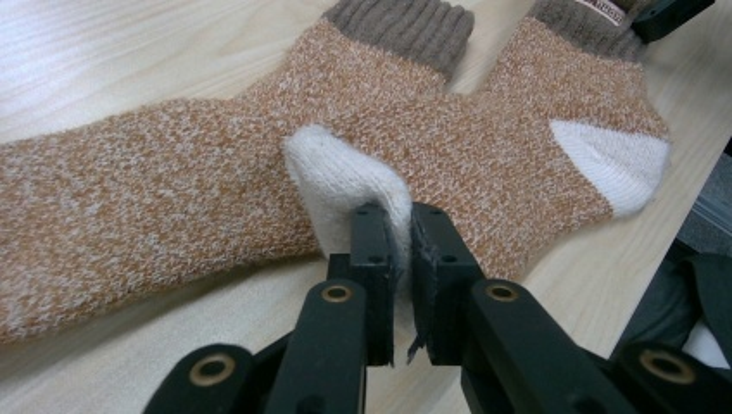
Of pixel x=132, y=330 and pixel x=282, y=73, the more remote from the camera is pixel x=282, y=73.
As far as I can tell, pixel x=532, y=218 is 0.17 m from the camera.
The range from the camera to pixel x=555, y=56 is 0.23 m.
The distance between the lens and pixel x=613, y=119 is 0.20 m.
